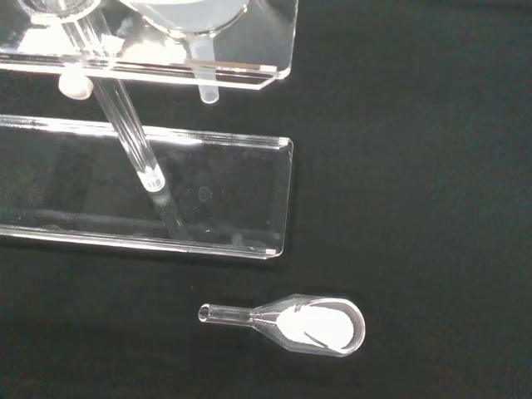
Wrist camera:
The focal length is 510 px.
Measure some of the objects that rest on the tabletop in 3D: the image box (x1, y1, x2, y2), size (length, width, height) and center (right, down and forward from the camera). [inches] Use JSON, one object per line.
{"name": "glass weighing funnel", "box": [199, 294, 366, 357], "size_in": [4.2, 1.3, 0.8], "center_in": [0.4, 3.1, 12.9]}

